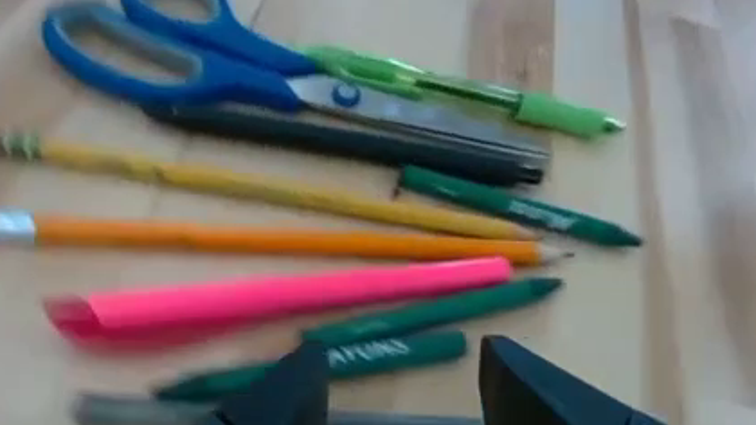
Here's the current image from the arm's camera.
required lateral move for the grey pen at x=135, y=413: Left
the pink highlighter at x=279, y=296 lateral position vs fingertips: 32 mm left
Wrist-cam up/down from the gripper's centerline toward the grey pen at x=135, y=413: Down
